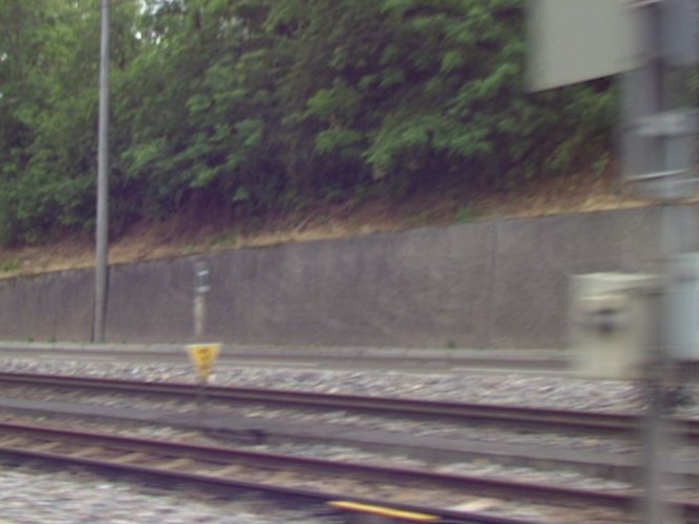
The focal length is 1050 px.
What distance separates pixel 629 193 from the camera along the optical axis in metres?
23.7

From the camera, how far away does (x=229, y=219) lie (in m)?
31.2

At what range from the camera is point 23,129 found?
125 feet

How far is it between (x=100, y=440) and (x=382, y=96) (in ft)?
62.2

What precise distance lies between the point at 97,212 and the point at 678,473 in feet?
92.0

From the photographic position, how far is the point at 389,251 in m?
25.7

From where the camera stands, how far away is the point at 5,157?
125 feet

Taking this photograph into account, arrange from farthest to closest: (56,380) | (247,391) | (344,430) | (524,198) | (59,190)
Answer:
(59,190), (524,198), (56,380), (247,391), (344,430)

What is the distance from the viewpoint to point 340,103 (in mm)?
27133

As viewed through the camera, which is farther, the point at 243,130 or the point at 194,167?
the point at 194,167

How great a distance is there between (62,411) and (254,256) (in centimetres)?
1508

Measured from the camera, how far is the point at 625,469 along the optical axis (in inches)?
359

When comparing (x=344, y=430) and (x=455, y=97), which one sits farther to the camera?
(x=455, y=97)

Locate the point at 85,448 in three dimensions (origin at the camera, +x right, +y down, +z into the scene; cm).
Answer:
(-281, 193, 1090)

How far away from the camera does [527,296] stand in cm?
2371

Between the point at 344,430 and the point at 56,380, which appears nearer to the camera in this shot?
the point at 344,430

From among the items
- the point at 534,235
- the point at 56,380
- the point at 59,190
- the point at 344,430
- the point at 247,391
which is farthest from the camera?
the point at 59,190

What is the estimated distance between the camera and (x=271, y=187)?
97.9 ft

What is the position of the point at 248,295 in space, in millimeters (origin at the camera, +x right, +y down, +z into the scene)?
(-2734, 869, 27963)

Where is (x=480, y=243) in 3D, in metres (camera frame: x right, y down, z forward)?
(2.85, -0.40, 24.44)

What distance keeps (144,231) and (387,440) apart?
2405 centimetres

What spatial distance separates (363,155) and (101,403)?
16.0m

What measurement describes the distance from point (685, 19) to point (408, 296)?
2019cm
